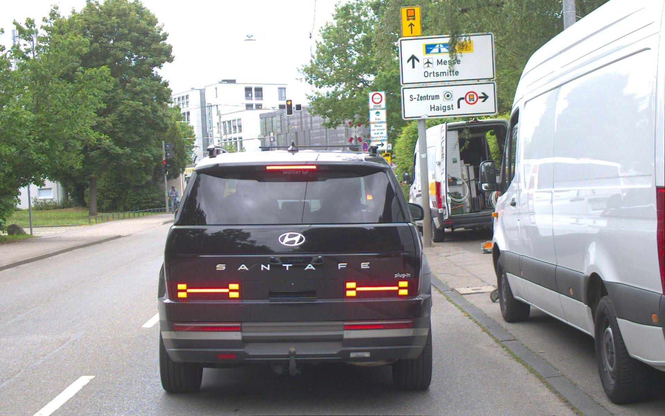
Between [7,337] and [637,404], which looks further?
[7,337]

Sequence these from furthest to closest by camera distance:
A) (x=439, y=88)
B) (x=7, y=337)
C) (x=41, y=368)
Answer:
(x=439, y=88)
(x=7, y=337)
(x=41, y=368)

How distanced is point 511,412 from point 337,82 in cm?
5755

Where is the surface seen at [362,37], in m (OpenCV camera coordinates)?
(1.78, -9.13, 65.65)

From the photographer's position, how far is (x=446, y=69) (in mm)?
25064

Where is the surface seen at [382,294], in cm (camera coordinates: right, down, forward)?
(33, 57, 747)

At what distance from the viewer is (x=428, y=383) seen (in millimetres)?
8185

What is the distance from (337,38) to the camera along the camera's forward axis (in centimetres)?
6559

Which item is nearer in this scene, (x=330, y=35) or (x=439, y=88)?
(x=439, y=88)

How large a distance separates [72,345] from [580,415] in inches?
209

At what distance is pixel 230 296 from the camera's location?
7498 millimetres

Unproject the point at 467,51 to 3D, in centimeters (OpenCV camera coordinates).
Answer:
(289, -319, 2495)

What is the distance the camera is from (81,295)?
16.6 metres

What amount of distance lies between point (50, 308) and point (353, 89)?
163 feet

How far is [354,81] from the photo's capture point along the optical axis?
65.1m

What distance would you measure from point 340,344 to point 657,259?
211cm

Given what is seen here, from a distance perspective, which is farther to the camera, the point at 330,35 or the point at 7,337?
the point at 330,35

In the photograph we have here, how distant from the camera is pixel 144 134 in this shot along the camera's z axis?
60.9 meters

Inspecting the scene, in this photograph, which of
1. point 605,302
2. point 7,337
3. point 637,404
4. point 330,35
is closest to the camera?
point 637,404

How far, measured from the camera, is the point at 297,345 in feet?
24.4

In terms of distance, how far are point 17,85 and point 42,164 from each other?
3.37 m

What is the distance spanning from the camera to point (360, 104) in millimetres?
63645

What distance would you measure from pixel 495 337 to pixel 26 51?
26.2 meters
